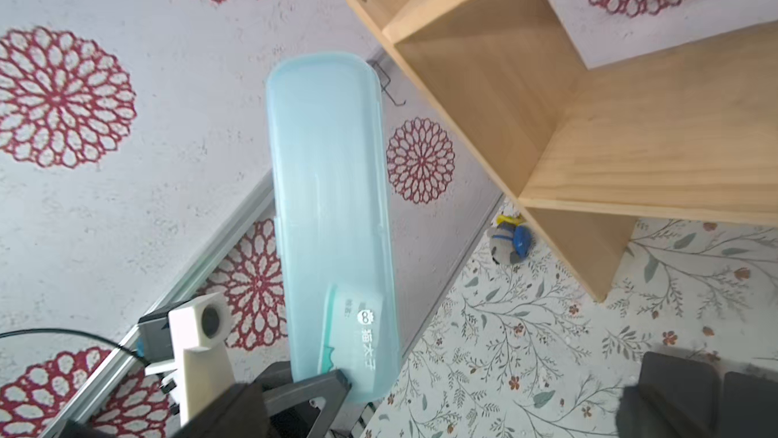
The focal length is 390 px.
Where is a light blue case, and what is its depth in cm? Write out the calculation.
Location: (321, 88)
Edge pixels: (276, 232), (388, 223)
Span in the image = √((388 − 276)² + (232 − 223)²) = 112 px
True span ≈ 7.7 cm
Depth = focal length × true span / span in the image = 390 × 7.7 / 112 = 26.8 cm
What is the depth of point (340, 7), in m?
0.710
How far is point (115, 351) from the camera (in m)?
0.552
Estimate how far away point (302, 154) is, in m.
0.256
